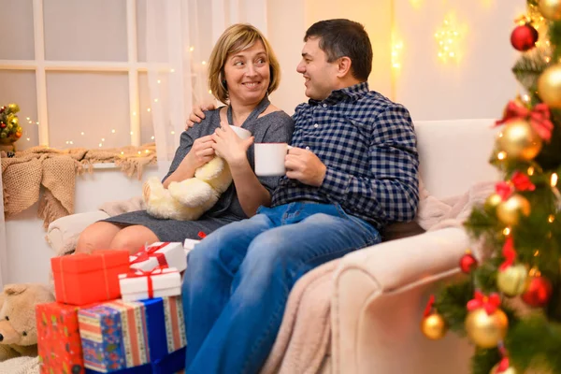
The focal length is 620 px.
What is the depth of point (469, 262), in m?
1.138
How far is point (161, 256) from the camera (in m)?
1.648
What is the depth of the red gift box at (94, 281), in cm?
152.1
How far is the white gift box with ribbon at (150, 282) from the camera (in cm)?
152.7
